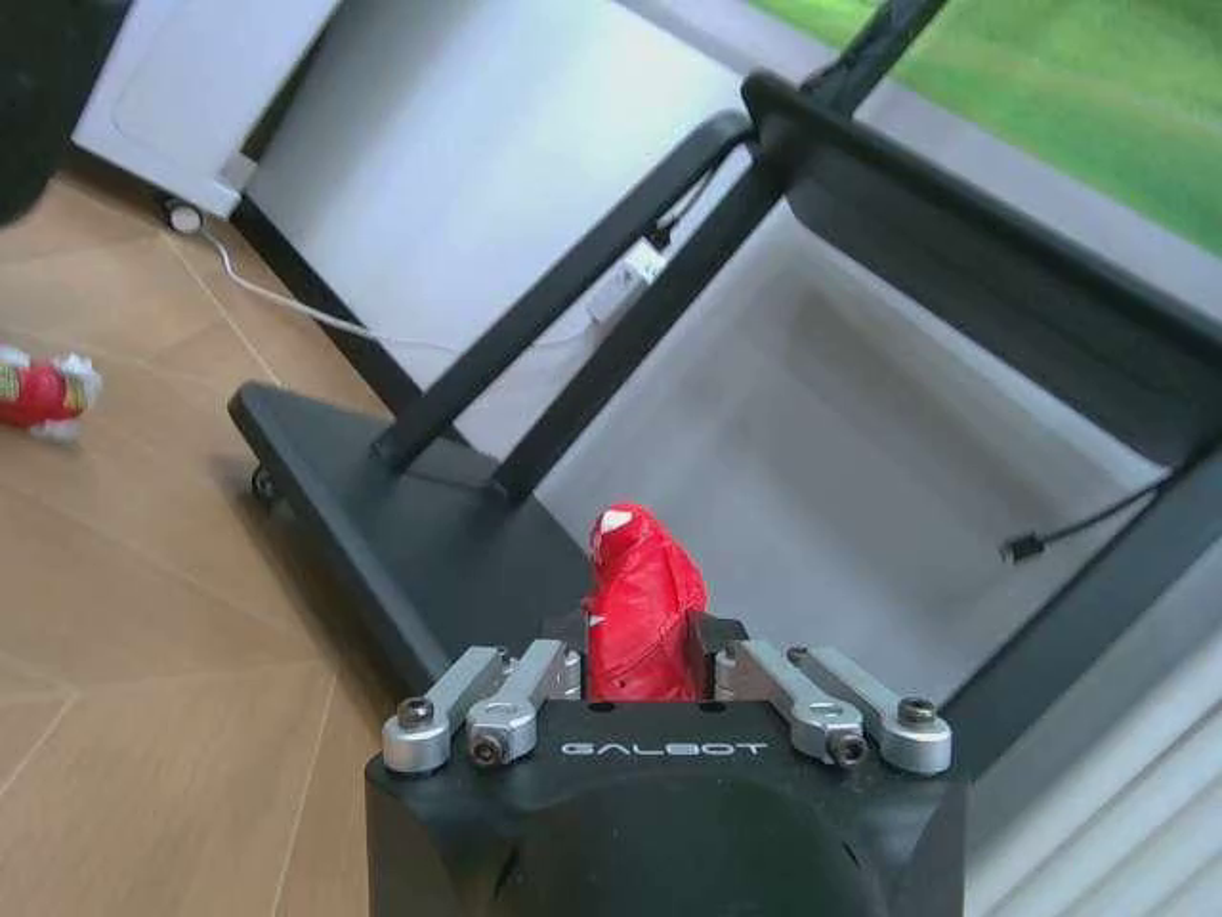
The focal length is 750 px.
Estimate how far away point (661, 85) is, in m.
1.050
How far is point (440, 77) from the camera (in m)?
1.234
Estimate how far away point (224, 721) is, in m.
0.468
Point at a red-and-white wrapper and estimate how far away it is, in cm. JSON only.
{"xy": [42, 392], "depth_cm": 53.7}
